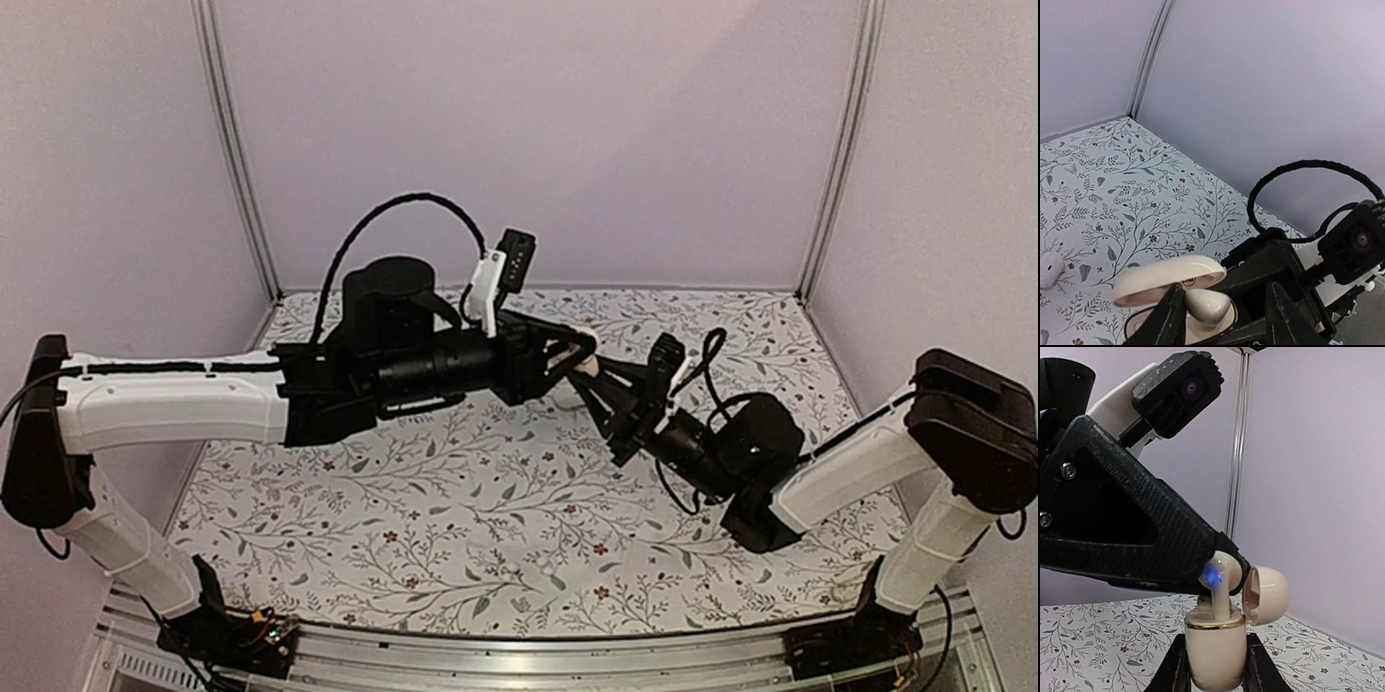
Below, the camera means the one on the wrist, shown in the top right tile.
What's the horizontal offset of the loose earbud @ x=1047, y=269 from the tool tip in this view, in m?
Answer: For the fingers to line up with the loose earbud @ x=1047, y=269, the hand should shift 0.266m to the left.
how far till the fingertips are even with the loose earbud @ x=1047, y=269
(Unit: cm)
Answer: Along the tool axis, the loose earbud @ x=1047, y=269 sits beyond the tool tip by 12.4cm.
